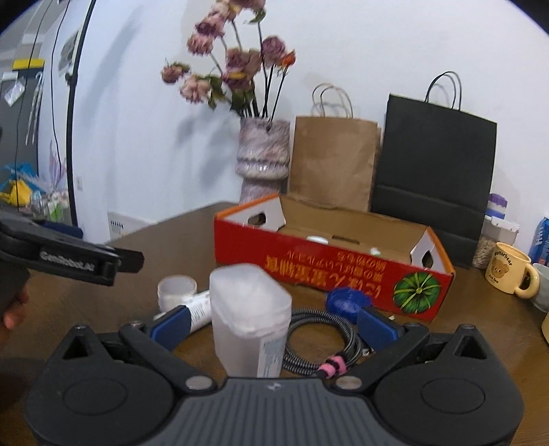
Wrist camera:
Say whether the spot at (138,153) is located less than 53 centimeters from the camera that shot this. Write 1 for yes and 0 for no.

0

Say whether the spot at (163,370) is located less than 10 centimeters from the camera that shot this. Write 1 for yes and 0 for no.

1

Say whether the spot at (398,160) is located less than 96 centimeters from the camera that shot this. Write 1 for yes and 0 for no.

1

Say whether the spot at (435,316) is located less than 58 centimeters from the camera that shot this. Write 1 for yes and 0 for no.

1

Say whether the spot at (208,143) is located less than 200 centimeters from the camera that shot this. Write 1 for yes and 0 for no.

1

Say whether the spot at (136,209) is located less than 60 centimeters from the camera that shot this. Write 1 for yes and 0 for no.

0

